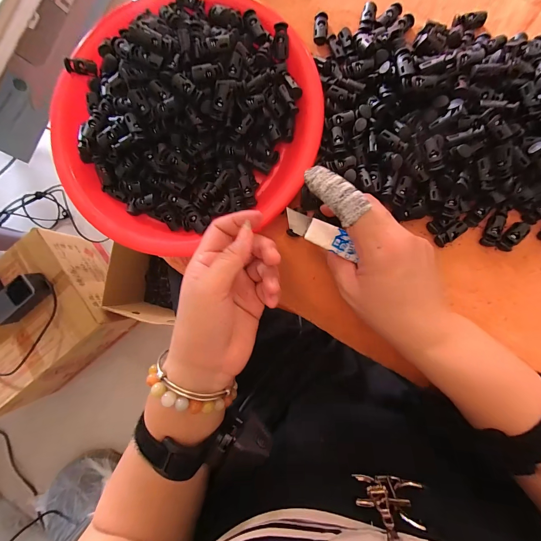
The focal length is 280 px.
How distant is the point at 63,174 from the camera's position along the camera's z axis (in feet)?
0.90

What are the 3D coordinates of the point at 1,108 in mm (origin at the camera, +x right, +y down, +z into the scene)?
(-377, -227, 389)

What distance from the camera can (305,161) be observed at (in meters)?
0.26

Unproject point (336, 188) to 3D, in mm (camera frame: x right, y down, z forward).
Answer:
(47, -58, 196)

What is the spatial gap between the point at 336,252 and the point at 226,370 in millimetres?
128

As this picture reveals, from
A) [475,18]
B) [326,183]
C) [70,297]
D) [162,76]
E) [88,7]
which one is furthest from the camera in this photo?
[70,297]

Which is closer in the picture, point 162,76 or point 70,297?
point 162,76

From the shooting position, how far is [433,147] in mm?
235

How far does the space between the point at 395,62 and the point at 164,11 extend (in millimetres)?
221

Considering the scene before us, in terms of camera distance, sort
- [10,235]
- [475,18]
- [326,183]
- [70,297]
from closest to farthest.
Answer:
[326,183], [475,18], [70,297], [10,235]

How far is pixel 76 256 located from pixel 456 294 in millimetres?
780

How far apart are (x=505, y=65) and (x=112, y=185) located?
1.177 ft

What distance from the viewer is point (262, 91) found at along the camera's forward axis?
0.25m

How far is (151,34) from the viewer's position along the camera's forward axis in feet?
0.75

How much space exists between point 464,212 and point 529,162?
5.6 cm

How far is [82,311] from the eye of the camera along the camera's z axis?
602 millimetres

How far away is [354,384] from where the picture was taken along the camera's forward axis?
348 mm

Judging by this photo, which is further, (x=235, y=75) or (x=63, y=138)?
(x=63, y=138)

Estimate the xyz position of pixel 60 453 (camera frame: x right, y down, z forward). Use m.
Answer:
(-0.662, 0.577, 0.872)

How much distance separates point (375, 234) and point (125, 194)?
233 mm

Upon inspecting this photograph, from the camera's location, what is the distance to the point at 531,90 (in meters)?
0.23

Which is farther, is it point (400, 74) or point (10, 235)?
point (10, 235)

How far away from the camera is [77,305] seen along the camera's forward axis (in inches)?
23.78
